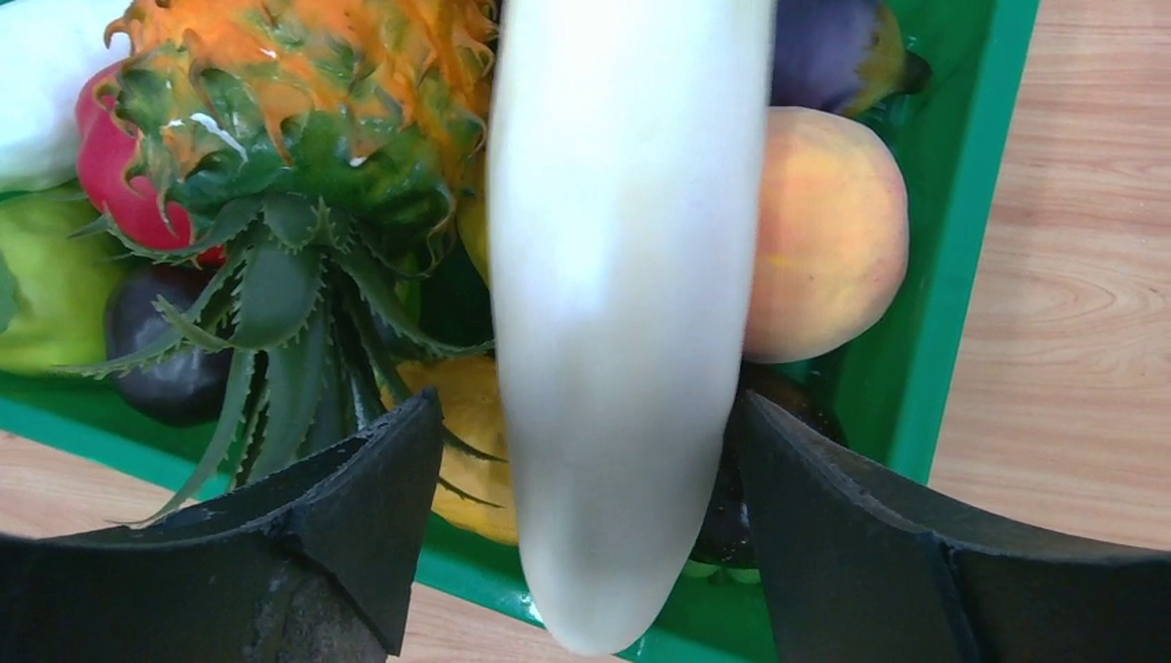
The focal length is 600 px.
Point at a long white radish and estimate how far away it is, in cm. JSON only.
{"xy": [631, 79], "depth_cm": 10.8}
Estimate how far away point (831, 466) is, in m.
0.099
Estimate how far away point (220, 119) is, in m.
0.129
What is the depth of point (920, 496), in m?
0.087
